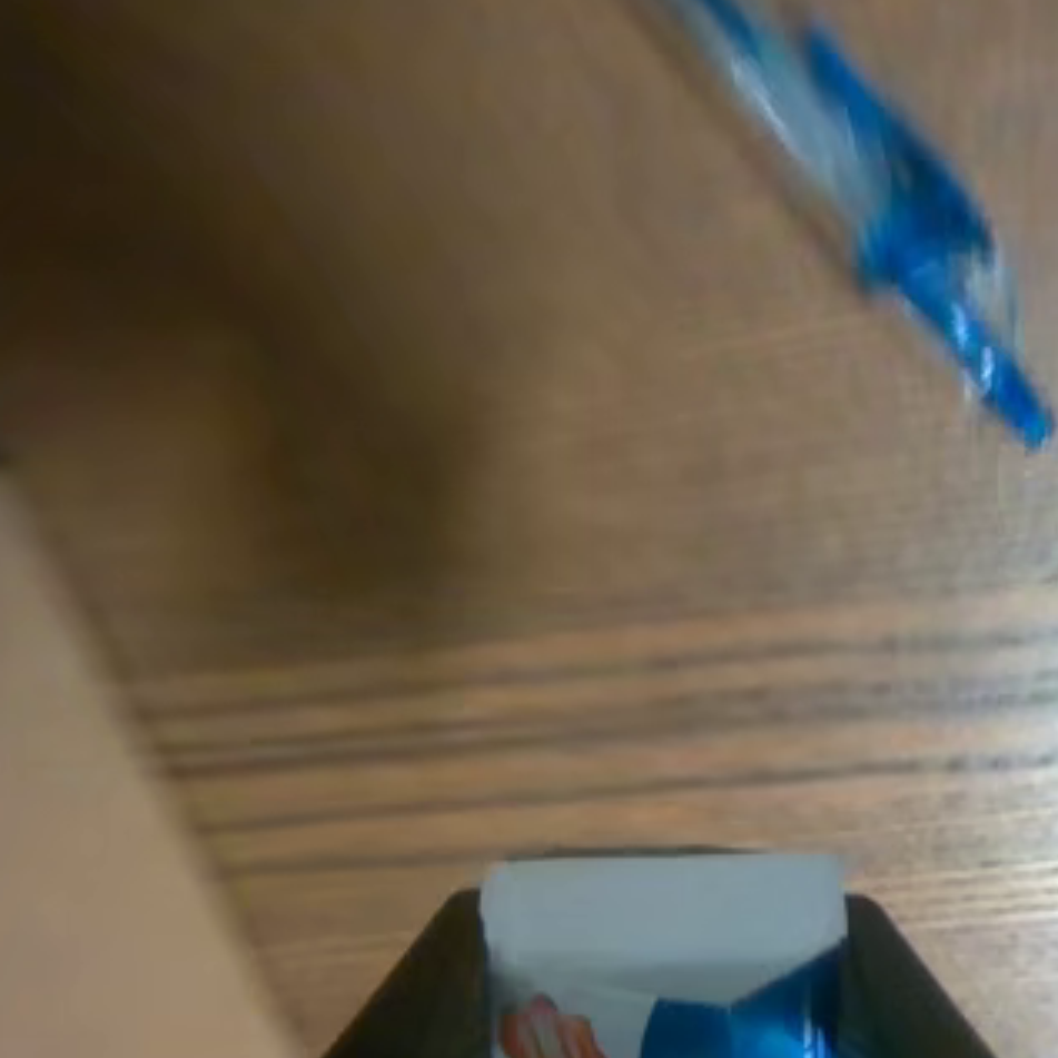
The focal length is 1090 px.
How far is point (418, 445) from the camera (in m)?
0.148
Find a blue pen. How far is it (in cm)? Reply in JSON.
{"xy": [882, 181], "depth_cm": 13.1}
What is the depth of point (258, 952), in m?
0.180
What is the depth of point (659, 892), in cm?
8.1
